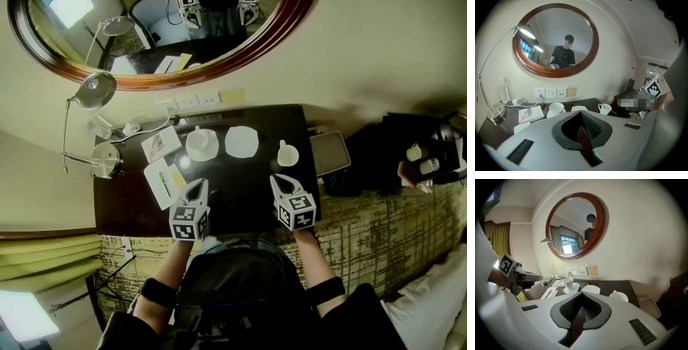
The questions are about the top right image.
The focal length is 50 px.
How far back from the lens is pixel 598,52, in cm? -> 50.1 cm
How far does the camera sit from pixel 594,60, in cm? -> 51.0 cm
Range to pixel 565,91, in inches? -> 18.1 in
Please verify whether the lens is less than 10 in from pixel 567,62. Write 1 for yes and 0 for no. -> 0
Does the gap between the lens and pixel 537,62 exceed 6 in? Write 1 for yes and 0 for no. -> 1
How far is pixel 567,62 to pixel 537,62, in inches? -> 8.9 in
